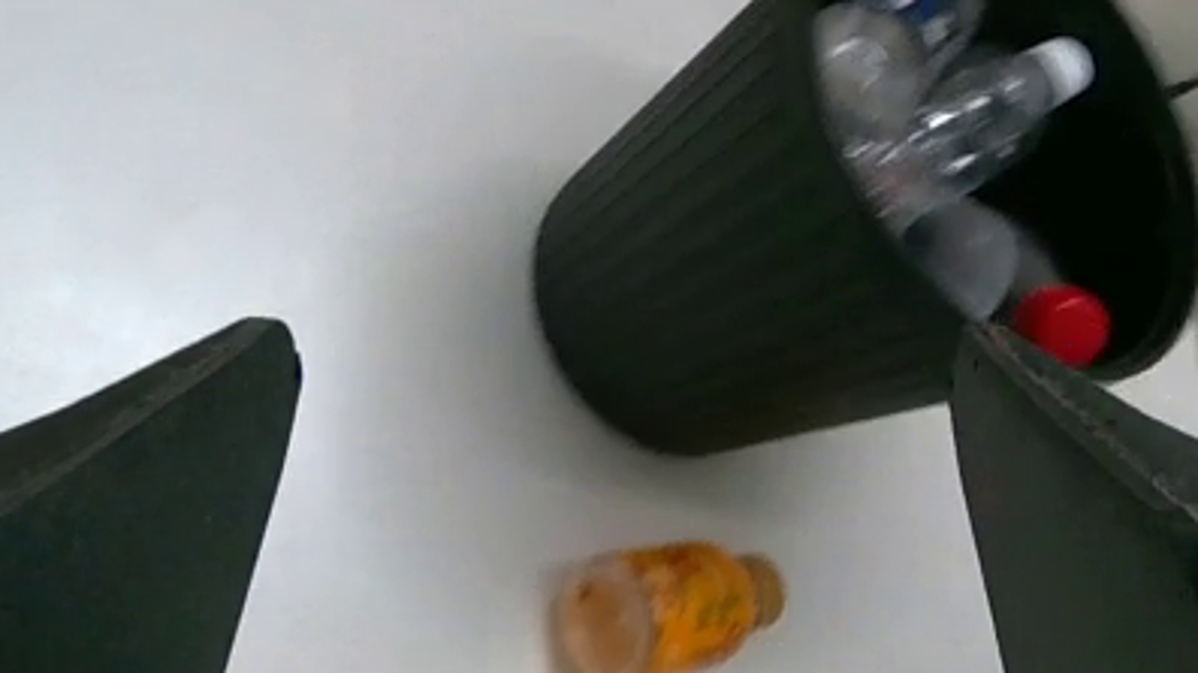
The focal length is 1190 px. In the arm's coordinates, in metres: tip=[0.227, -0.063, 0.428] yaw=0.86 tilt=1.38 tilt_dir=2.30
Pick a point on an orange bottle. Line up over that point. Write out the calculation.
Orange bottle: at (644, 617)
Spot straight below the gripper: (43, 643)
Gap right in the picture ≈ 0.234 m
Gap up in the picture ≈ 0.022 m
Picture right, in the arm's axes = (cos(yaw), sin(yaw)) = (cos(0.86), sin(0.86)) = (0.652, 0.758)
Picture up, in the arm's axes = (-sin(yaw), cos(yaw)) = (-0.758, 0.652)
Move = gap right * picture right + gap up * picture up = 0.234 * (0.652, 0.758) + 0.022 * (-0.758, 0.652) = (0.136, 0.192) m
New position = tip + move = (0.227, -0.063) + (0.136, 0.192) = (0.363, 0.129) m
Distance to move = sqrt(0.136^2 + 0.192^2) = 0.235 m
Already lined up (within 0.02 m)? 0.235 >= 0.02, so no
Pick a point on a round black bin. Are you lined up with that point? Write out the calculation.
Round black bin: at (725, 300)
Spot straight below the gripper: (43, 643)
Gap right in the picture ≈ 0.212 m
Gap up in the picture ≈ 0.140 m
Picture right, in the arm's axes = (cos(yaw), sin(yaw)) = (cos(0.86), sin(0.86)) = (0.652, 0.758)
Picture up, in the arm's axes = (-sin(yaw), cos(yaw)) = (-0.758, 0.652)
Move = gap right * picture right + gap up * picture up = 0.212 * (0.652, 0.758) + 0.140 * (-0.758, 0.652) = (0.032, 0.252) m
New position = tip + move = (0.227, -0.063) + (0.032, 0.252) = (0.259, 0.189) m
Distance to move = sqrt(0.032^2 + 0.252^2) = 0.254 m
Lined up (within 0.02 m)? 0.254 >= 0.02, so no
